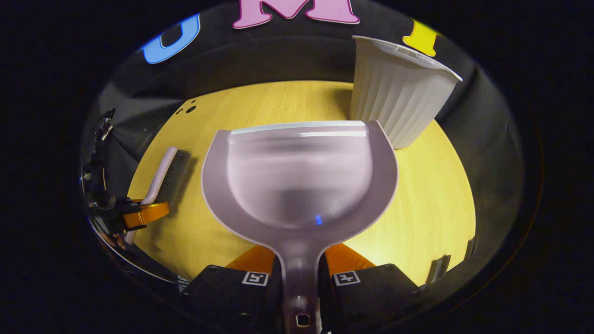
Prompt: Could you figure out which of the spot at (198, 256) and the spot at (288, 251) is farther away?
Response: spot at (198, 256)

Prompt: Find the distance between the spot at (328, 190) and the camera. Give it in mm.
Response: 159

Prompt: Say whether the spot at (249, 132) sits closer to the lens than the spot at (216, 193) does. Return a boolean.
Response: False

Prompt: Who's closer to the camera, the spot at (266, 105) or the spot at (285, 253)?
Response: spot at (285, 253)

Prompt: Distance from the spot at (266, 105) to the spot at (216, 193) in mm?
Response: 239

